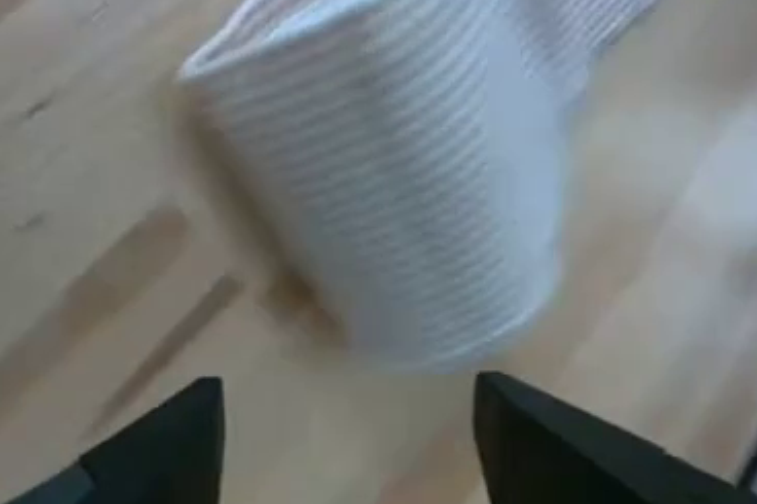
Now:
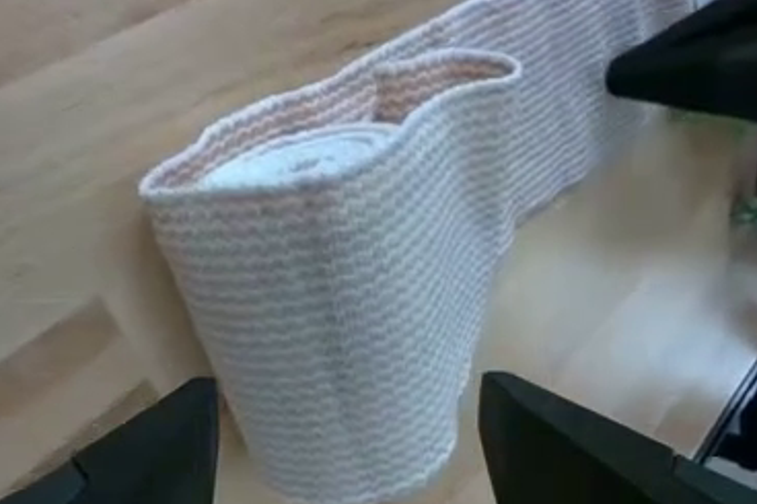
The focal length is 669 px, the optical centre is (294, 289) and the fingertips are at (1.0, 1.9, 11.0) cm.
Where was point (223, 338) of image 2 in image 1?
[292, 206]
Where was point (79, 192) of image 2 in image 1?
[126, 91]
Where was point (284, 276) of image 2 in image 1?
[341, 125]
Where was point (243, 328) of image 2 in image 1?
[311, 190]
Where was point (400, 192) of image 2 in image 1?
[449, 8]
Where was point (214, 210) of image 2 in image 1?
[261, 70]
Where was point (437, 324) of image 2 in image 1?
[514, 154]
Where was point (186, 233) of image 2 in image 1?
[236, 105]
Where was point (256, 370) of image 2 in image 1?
[331, 232]
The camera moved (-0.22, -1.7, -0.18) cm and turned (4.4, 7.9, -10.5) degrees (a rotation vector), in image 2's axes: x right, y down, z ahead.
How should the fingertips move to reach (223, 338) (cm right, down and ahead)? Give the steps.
Match in image 1: (292, 206)
Lens distortion: small
Corrected for the turn = (292, 206) rotated by (-4.4, -7.9, 10.5) degrees = (210, 250)
Disparity in y = 250 - 338 = -88 px
Pixels from centre = 250 - 289 = -39 px
Depth = (focal length × move down - pixels from centre × move ahead) / disparity = (669 × (-1.7) - (-39) × (-0.18)) / (-88) = (-1137.3 - 7.02) / (-88) = -1144.32 / (-88) = 13.0 cm
Right of the camera = (x - centre x) × depth / focal length = (223 - 294) × 13.0 / 669 = -1.4 cm
Down from the camera = (y - centre y) × depth / focal length = (338 - 289) × 13.0 / 669 = 1.0 cm
Offset = (right, down, depth) - fingertips = (-1.4, 1.0, 13.0) - (1.0, 1.9, 11.0) = (-2.4, -0.9, 2.0) cm
Is that point where the fingertips would close? no
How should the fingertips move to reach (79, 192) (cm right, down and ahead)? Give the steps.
Match in image 1: (126, 91)
Lens distortion: small
Corrected for the turn = (126, 91) rotated by (-4.4, -7.9, 10.5) degrees = (65, 102)
Disparity in y = 102 - 192 = -90 px
Pixels from centre = 102 - 289 = -187 px
Depth = (focal length × move down - pixels from centre × move ahead) / disparity = (669 × (-1.7) - (-187) × (-0.18)) / (-90) = (-1137.3 - 33.66) / (-90) = -1170.96 / (-90) = 13.0 cm
Right of the camera = (x - centre x) × depth / focal length = (79 - 294) × 13.0 / 669 = -4.2 cm
Down from the camera = (y - centre y) × depth / focal length = (192 - 289) × 13.0 / 669 = -1.9 cm
Offset = (right, down, depth) - fingertips = (-4.2, -1.9, 13.0) - (1.0, 1.9, 11.0) = (-5.2, -3.8, 2.0) cm
Is that point where the fingertips would close? no
